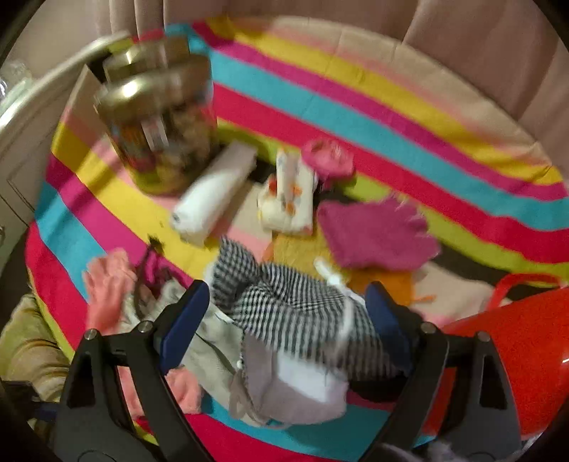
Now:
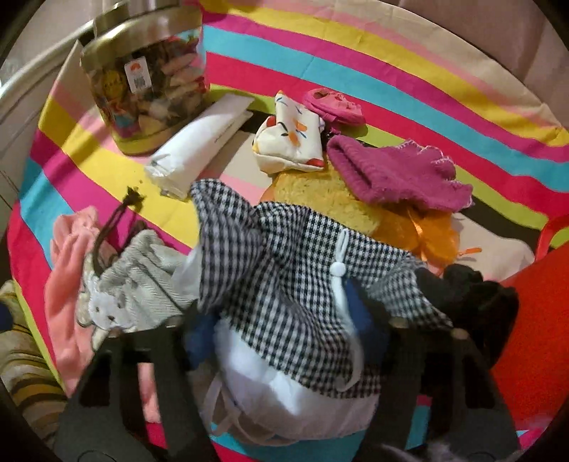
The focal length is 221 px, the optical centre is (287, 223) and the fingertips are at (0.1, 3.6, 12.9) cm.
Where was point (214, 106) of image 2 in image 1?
[223, 156]
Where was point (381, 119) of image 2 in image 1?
[371, 165]
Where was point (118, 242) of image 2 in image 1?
[148, 279]
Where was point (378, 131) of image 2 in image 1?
[367, 179]
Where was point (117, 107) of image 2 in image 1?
[135, 157]
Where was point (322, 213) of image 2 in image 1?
[308, 269]
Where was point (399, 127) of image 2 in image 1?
[387, 172]
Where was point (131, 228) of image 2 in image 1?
[156, 268]
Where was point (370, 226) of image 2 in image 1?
[344, 280]
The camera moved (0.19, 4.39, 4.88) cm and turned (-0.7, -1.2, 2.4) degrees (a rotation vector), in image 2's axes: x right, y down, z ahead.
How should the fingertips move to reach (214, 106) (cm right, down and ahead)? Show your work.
Same point in image 1: (223, 156)
Lens distortion: too large to triangulate
Estimated depth: about 19.6 cm
Right of the camera: about -7.6 cm
Down from the camera: about -12.2 cm
Offset = (right, down, depth) - fingertips = (-7.6, -12.2, 19.6) - (0.1, 3.6, 12.9) = (-7.7, -15.8, 6.7) cm
Between the fingers? no
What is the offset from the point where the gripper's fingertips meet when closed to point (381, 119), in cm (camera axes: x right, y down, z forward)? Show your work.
Same point in image 1: (371, 165)
Lens distortion: too large to triangulate
Estimated depth: about 24.4 cm
Right of the camera: about 12.2 cm
Down from the camera: about -13.5 cm
Offset = (right, down, depth) - fingertips = (12.2, -13.5, 24.4) - (0.1, 3.6, 12.9) = (12.1, -17.1, 11.5) cm
Between the fingers? no
